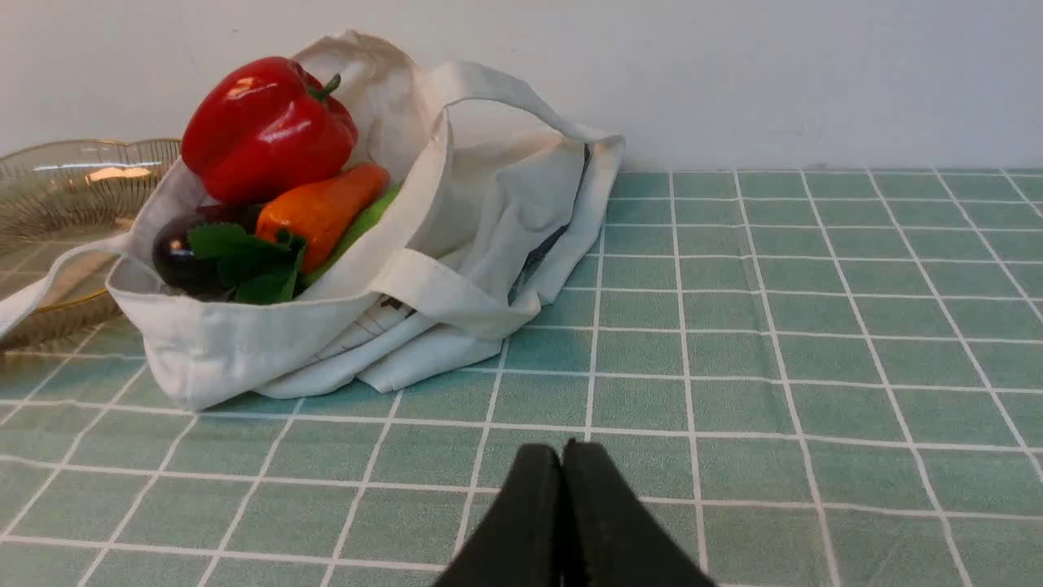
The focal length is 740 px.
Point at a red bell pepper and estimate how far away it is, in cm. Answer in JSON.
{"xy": [270, 139], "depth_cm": 43.0}
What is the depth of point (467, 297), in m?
0.34
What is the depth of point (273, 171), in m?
0.44
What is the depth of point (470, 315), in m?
0.35
